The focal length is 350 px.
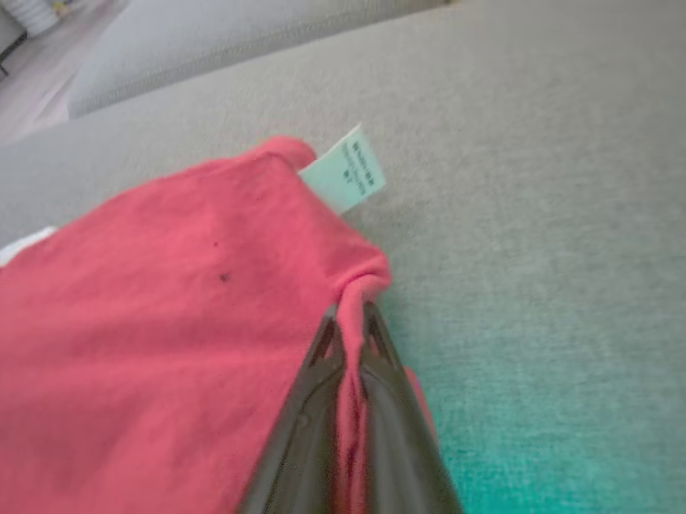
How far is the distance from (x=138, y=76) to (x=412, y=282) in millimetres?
522

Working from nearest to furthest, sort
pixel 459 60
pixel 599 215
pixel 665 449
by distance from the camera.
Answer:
pixel 665 449, pixel 599 215, pixel 459 60

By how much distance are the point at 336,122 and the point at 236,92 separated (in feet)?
0.342

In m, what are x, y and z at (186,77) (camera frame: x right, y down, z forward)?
(-0.201, -0.231, 0.469)

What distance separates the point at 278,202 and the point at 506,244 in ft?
0.271

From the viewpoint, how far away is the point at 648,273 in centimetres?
10.9

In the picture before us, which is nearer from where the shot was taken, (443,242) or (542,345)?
(542,345)

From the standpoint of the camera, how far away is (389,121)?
18.4 cm

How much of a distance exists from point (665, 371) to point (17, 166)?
0.432 m

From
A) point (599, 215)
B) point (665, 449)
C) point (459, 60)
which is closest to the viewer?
point (665, 449)

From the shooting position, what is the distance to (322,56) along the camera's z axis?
258mm

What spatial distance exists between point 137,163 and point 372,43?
17.5cm

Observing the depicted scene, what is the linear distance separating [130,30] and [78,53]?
2043 mm

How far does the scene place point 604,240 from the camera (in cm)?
11.9

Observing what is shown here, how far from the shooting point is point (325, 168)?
131mm

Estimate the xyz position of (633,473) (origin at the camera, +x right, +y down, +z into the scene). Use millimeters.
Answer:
(75, 56, 83)

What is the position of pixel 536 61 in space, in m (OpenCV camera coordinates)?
(0.101, -0.103, 0.188)

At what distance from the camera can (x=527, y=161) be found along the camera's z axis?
0.147m

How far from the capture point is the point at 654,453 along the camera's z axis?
8.4cm

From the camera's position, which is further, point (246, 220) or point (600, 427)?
point (246, 220)

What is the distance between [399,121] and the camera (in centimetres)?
18.2

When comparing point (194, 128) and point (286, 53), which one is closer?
point (194, 128)

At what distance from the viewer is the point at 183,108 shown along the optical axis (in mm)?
264
